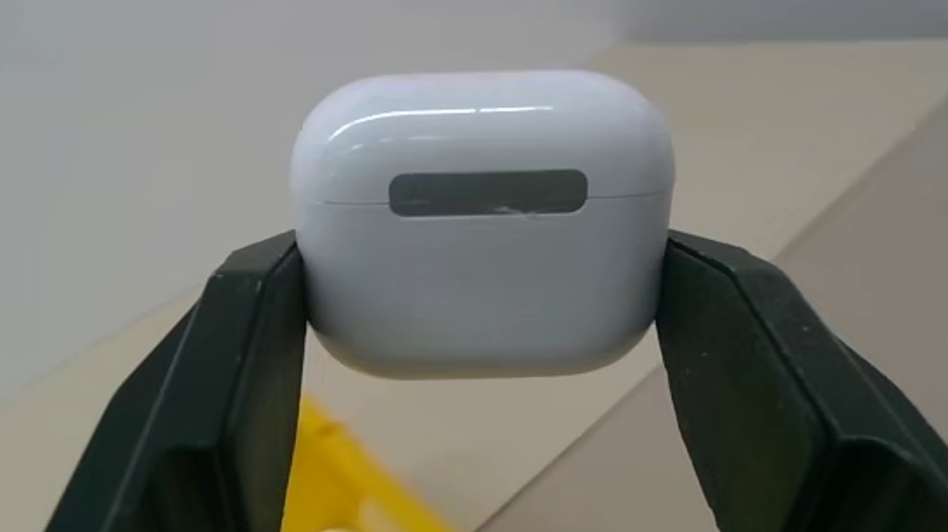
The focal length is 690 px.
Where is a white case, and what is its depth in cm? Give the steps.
Pixel: (479, 223)
Endpoints: (295, 230), (668, 220)
Size in pixels = √((668 − 295)² + (230 − 220)²) = 373 px
True size ≈ 4.8 cm
Depth = focal length × true size / size in pixels = 690 × 4.8 / 373 = 8.9 cm
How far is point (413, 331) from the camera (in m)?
0.090
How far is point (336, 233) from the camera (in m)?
0.087
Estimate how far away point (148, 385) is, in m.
0.064
